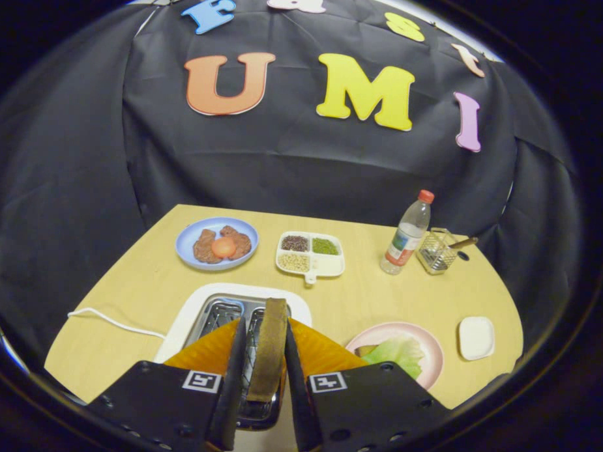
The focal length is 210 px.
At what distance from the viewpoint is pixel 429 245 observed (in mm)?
508

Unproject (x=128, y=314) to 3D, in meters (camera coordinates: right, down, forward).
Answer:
(-0.306, 0.188, 0.246)

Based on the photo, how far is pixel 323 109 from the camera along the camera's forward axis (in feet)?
1.966

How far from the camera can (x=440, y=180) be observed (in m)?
0.738

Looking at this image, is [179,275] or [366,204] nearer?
[179,275]

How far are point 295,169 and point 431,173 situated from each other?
56.8 cm

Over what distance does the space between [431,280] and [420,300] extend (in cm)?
10.5

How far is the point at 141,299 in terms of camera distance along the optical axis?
0.946ft

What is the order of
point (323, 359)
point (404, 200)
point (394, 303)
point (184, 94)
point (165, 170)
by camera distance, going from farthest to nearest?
1. point (404, 200)
2. point (165, 170)
3. point (184, 94)
4. point (394, 303)
5. point (323, 359)

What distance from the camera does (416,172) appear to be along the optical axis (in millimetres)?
721

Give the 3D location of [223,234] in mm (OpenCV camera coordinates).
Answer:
(-192, 23, 494)

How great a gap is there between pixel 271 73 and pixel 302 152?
35.1cm

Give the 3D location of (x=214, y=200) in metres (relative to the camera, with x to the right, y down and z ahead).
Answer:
(-0.314, -0.107, 0.718)

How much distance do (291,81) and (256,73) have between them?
0.122m

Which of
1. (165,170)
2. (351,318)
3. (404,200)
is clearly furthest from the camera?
(404,200)

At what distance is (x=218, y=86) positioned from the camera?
0.508 meters

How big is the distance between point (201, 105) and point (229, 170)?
29.9 cm

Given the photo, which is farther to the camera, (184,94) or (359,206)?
(359,206)

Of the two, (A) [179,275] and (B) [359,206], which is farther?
(B) [359,206]

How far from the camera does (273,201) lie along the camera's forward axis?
2.459 feet

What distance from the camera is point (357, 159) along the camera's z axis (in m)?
0.695

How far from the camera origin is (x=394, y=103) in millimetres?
580

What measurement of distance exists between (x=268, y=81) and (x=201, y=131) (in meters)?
0.304
